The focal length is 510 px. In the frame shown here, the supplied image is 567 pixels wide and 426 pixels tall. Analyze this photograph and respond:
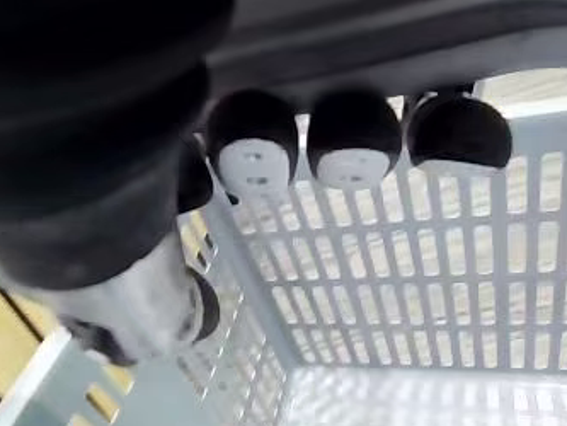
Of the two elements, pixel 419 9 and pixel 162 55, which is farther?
pixel 419 9

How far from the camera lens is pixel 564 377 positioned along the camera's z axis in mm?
342

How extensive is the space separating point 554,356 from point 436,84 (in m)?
0.303

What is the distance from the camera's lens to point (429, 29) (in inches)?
3.16

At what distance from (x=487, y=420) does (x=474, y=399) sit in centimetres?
1.5

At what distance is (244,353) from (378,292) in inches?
3.79

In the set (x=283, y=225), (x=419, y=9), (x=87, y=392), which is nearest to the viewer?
(x=419, y=9)

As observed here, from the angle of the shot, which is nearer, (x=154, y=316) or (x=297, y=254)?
(x=154, y=316)

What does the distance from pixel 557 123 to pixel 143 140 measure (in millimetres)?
227

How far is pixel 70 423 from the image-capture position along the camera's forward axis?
0.203m

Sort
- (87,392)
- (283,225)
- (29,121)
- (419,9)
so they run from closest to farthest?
1. (29,121)
2. (419,9)
3. (87,392)
4. (283,225)

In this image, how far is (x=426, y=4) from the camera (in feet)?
0.247

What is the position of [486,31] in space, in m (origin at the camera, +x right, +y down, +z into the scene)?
(0.031, -0.028, 0.080)

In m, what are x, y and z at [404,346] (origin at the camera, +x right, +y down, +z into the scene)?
(0.082, 0.092, 0.363)

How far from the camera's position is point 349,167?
9.7 cm

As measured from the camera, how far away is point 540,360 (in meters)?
0.341

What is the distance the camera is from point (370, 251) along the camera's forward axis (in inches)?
12.14

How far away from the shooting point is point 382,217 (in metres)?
0.290

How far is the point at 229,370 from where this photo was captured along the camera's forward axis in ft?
1.058

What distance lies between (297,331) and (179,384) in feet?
0.415

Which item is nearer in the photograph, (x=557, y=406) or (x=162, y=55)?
(x=162, y=55)

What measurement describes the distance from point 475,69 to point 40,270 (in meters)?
0.074

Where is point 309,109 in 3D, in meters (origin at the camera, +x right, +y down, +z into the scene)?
(0.005, -0.020, 0.100)
